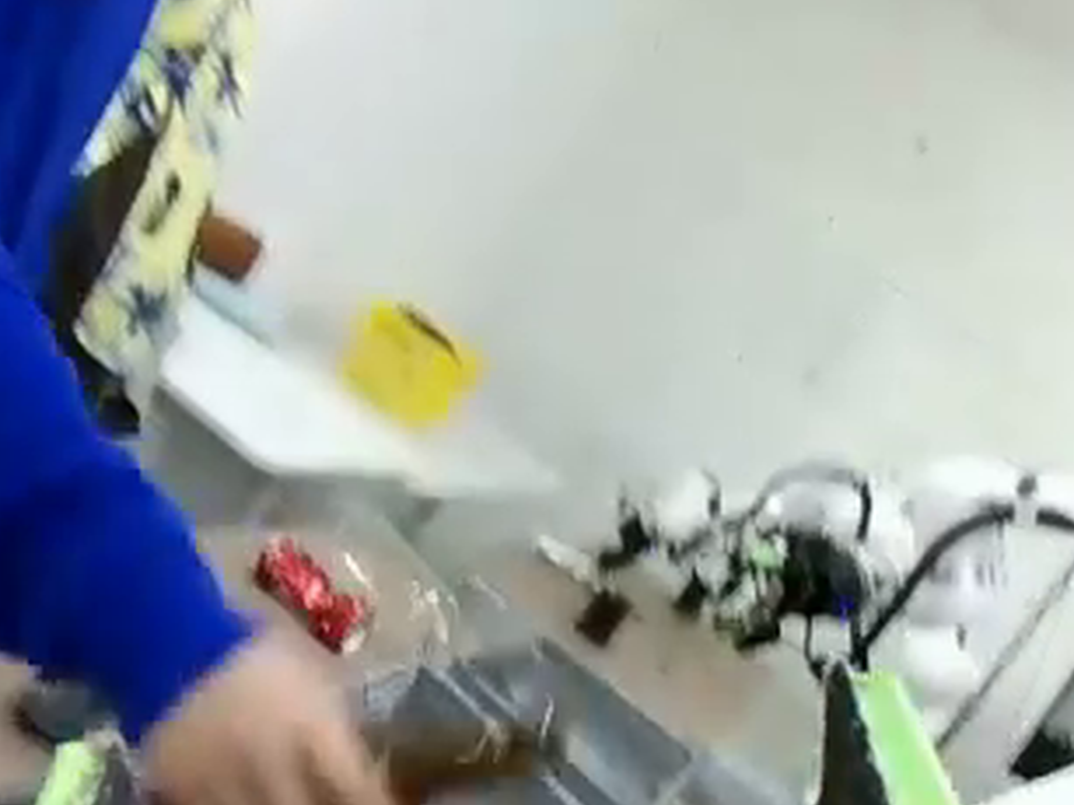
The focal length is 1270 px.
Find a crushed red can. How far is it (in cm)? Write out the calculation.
Pixel: (337, 614)
Edge pixels: (264, 546), (361, 637)
Apparent size = sqrt((361 - 264)^2 + (637 - 546)^2) = 133 px
Actual size ≈ 12.8 cm
Depth = focal length * actual size / apparent size = 1270 * 12.8 / 133 = 122.2 cm
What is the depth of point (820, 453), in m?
3.45
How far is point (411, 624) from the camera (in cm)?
136.2
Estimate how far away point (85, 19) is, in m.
0.80
